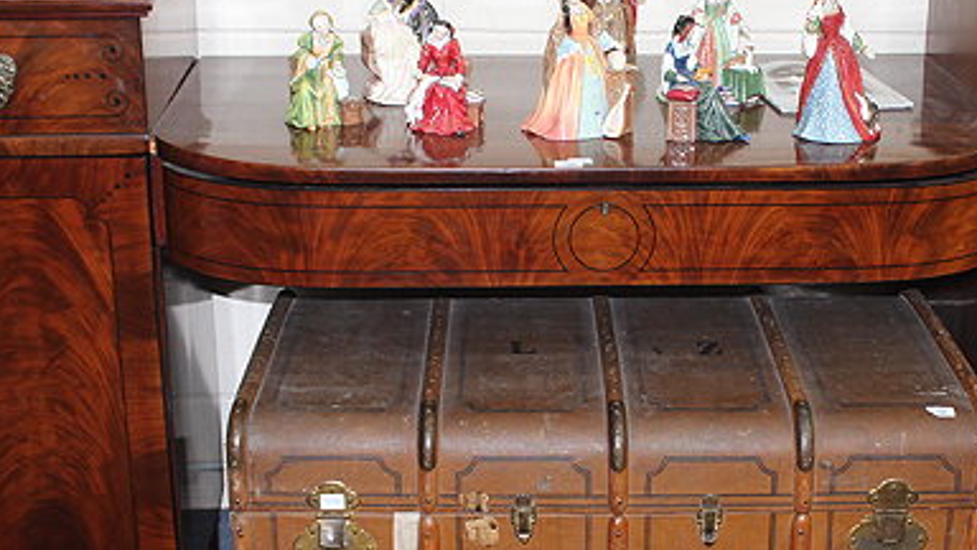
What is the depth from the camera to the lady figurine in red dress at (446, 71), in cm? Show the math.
Opposite edges: (438, 19), (448, 137)
Actual size across the line of sight ~ 18.0 cm
Size in the image = sqrt((448 - 438)**2 + (137 - 19)**2) = 118 px
Focal length ~ 1630 px
Distance from the camera = focal length * actual size / size in the image = 1630 * 18.0 / 118 = 248.6 cm
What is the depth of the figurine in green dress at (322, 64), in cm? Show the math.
Opposite edges: (325, 11), (314, 132)
Actual size across the line of sight ~ 18.7 cm
Size in the image = sqrt((325 - 314)**2 + (132 - 11)**2) = 121 px
Distance from the camera = focal length * actual size / size in the image = 1630 * 18.7 / 121 = 251.9 cm
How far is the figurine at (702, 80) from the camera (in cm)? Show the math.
Opposite edges: (679, 15), (732, 144)
Actual size across the line of sight ~ 21.6 cm
Size in the image = sqrt((732 - 679)**2 + (144 - 15)**2) = 139 px
Distance from the camera = focal length * actual size / size in the image = 1630 * 21.6 / 139 = 253.3 cm
